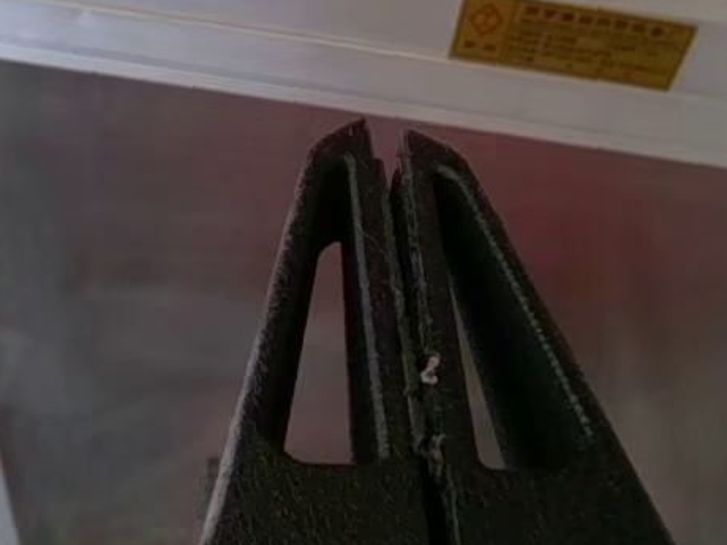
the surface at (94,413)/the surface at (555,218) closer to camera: the surface at (555,218)
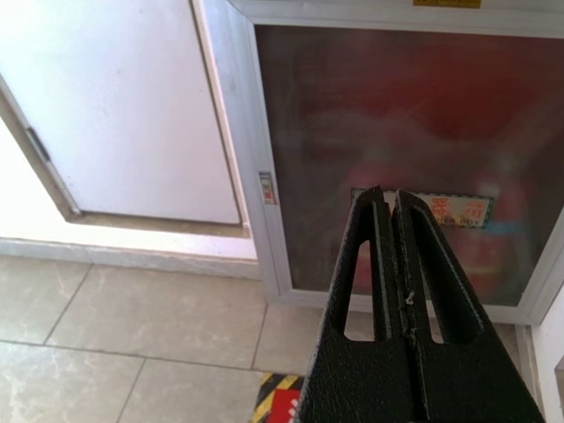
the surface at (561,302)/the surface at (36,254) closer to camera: the surface at (561,302)
